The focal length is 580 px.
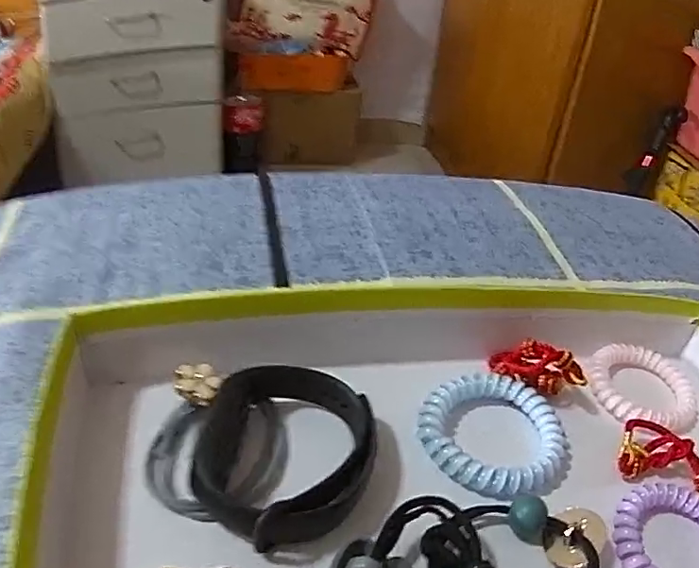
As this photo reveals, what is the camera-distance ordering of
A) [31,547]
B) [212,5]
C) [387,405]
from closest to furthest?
[31,547]
[387,405]
[212,5]

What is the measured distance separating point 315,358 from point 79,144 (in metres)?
1.208

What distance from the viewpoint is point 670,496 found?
0.174 meters

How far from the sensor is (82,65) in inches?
43.15

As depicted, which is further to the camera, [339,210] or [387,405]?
[339,210]

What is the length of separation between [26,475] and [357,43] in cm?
154.2

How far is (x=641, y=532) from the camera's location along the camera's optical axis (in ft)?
0.549

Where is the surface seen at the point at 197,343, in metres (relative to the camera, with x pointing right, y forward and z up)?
(-0.054, 0.203, -0.020)

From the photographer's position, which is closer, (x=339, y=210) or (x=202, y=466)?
(x=202, y=466)

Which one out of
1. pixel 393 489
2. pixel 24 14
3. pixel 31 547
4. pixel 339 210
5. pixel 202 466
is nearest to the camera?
pixel 31 547

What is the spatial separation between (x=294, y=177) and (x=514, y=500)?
9.59 inches

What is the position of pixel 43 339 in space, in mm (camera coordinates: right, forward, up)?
(-128, 221, -17)

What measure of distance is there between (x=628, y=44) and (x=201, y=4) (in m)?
0.810

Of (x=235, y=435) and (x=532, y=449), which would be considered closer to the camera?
(x=235, y=435)

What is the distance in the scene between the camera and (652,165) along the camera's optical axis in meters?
1.022

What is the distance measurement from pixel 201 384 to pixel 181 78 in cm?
115.2

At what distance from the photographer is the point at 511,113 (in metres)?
1.196

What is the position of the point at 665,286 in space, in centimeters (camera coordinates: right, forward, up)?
(18.5, 31.1, 0.8)

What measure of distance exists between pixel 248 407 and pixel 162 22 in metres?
1.138

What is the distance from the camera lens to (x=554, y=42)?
99.9 cm

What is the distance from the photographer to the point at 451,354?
0.747 feet

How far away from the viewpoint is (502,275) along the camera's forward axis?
29.0 centimetres

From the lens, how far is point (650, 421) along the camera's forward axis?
0.198 meters
